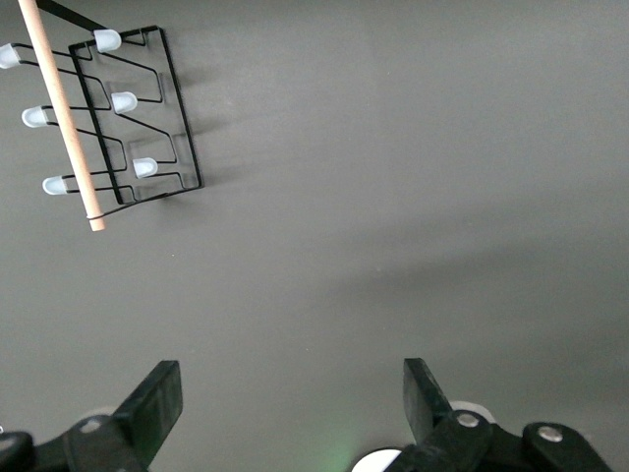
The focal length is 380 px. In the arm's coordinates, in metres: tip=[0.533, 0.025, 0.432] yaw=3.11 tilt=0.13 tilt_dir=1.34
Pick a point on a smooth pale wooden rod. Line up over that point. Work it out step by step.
Smooth pale wooden rod: pixel (88, 182)
Spot straight below the gripper: (318, 219)
Gap right in the image: about -0.244 m
Gap up in the image: about 0.072 m
Image right, in the arm's axes = (cos(yaw), sin(yaw)) = (cos(3.11), sin(3.11)) = (-1.000, 0.032)
Image up, in the arm's axes = (-sin(yaw), cos(yaw)) = (-0.032, -1.000)
Move = gap right * image right + gap up * image up = -0.244 * (-1.000, 0.032) + 0.072 * (-0.032, -1.000) = (0.242, -0.080) m
Target = tip + move = (0.533, 0.025) + (0.242, -0.080) = (0.775, -0.055) m
Distance to move = sqrt(0.242^2 + (-0.080)^2) = 0.255 m
Already lined up (within 0.02 m)? 0.255 >= 0.02, so no
